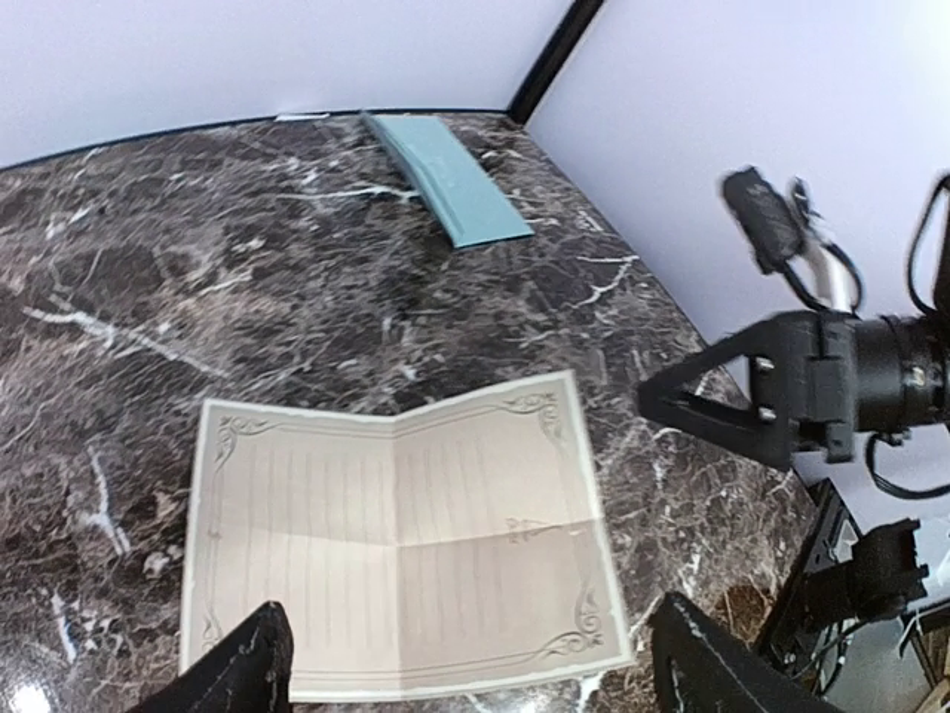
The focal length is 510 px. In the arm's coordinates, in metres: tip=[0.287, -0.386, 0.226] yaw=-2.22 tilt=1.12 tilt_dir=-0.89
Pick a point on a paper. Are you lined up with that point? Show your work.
Paper: pixel (431, 548)
Spot straight below the gripper: (312, 659)
Error right in the picture ≈ 0.064 m
Error up in the picture ≈ 0.074 m
Picture right, in the arm's axes = (cos(yaw), sin(yaw)) = (cos(-2.22), sin(-2.22)) = (-0.605, -0.797)
Picture up, in the arm's axes = (-sin(yaw), cos(yaw)) = (0.797, -0.605)
Move = error right × picture right + error up × picture up = 0.064 × (-0.605, -0.797) + 0.074 × (0.797, -0.605) = (0.020, -0.096) m
Goal = tip + move = (0.287, -0.386) + (0.020, -0.096) = (0.307, -0.482) m
Length of the move = √(0.020² + (-0.096)²) = 0.098 m
Lined up (within 0.02 m)? 0.098 ≥ 0.02, so no
